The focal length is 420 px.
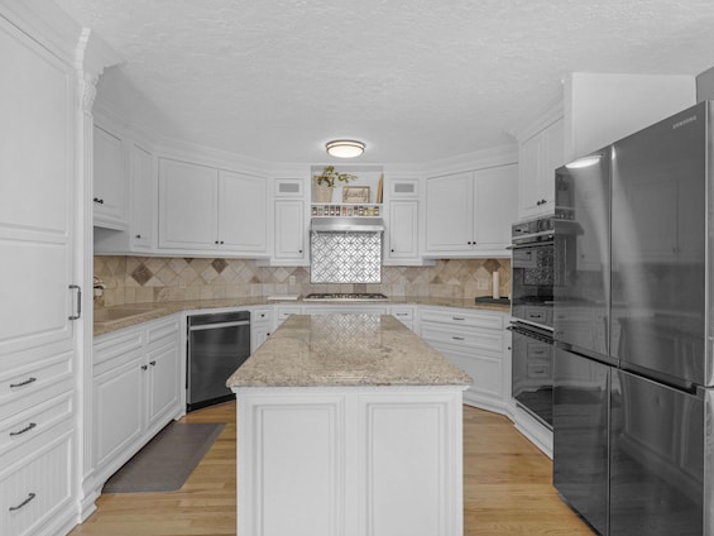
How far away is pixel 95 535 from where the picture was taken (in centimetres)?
191

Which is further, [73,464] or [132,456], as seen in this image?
[132,456]

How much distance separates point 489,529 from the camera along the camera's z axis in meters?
2.02

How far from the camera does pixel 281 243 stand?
4.49m

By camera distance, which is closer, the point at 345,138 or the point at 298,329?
the point at 298,329

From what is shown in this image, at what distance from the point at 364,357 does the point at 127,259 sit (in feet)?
9.56

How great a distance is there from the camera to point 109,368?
2359 millimetres

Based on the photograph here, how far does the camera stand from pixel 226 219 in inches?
162

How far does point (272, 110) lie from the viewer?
9.78ft

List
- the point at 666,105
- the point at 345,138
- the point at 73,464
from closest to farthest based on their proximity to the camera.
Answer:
the point at 73,464 → the point at 666,105 → the point at 345,138

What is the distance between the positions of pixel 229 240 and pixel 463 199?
2.34 m

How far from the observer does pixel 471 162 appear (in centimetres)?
412

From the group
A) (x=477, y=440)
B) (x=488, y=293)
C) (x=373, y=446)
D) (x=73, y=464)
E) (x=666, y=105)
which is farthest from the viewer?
(x=488, y=293)

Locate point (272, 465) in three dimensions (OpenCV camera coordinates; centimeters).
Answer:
(-28, 65, 139)

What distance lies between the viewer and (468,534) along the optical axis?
6.50ft

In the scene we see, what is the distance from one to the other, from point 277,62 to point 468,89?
3.87 ft

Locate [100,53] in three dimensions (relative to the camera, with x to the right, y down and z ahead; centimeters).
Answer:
(-127, -106, 206)

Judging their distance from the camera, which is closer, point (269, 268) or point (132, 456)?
point (132, 456)

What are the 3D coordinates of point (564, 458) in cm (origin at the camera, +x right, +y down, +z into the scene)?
(105, 97, 219)

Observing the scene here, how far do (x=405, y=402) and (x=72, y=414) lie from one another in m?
1.62

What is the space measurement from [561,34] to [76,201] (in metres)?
2.43

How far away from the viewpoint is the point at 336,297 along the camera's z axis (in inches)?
178

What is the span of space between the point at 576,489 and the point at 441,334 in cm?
205
